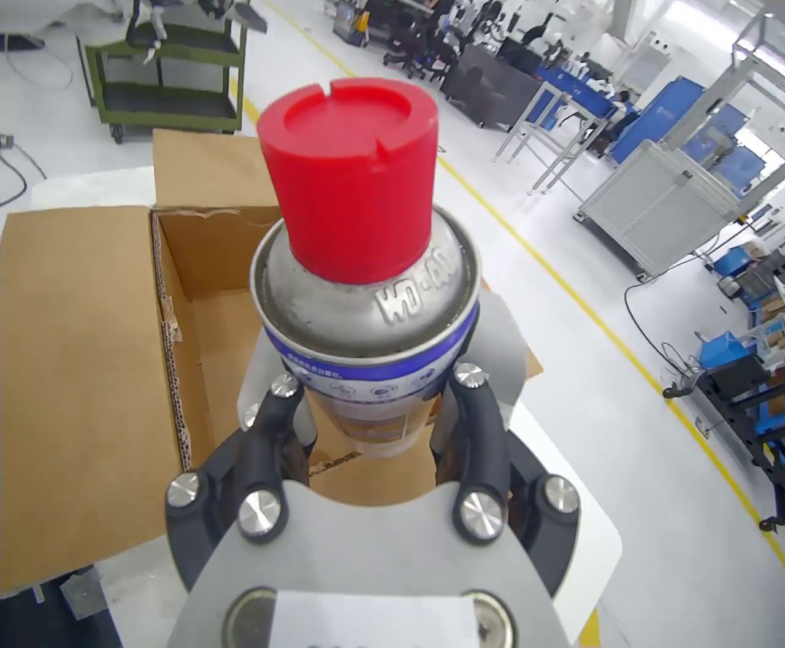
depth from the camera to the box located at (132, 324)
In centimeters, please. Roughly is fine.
I'd estimate 24 cm.
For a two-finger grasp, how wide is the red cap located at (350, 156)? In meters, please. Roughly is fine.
Maybe 0.03 m.
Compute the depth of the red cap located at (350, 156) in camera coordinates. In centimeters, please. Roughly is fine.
Approximately 5 cm.
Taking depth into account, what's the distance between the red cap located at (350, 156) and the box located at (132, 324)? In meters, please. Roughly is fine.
Straight line: 0.27 m.
